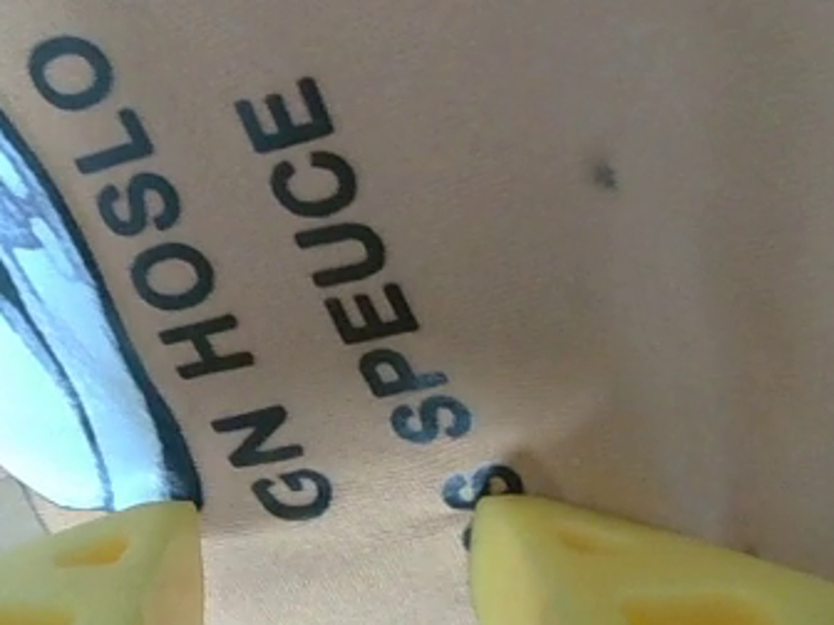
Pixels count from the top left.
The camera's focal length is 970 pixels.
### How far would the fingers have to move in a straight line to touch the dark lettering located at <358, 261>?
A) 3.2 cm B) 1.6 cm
A

